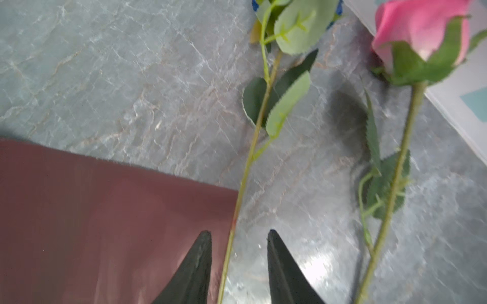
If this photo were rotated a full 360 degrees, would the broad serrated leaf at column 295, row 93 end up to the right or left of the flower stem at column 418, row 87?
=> left
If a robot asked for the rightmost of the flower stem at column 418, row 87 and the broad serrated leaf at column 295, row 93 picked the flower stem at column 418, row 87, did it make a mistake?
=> no
